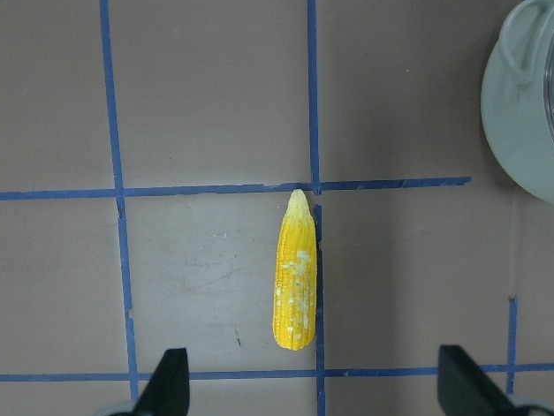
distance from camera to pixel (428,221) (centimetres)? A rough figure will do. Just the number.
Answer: 49
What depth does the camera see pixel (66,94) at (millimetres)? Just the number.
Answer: 486
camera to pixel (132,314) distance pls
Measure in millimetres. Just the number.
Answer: 518
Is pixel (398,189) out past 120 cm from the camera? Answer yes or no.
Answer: no
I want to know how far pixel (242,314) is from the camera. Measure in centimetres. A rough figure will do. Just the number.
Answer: 51
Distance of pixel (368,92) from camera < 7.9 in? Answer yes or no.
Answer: no
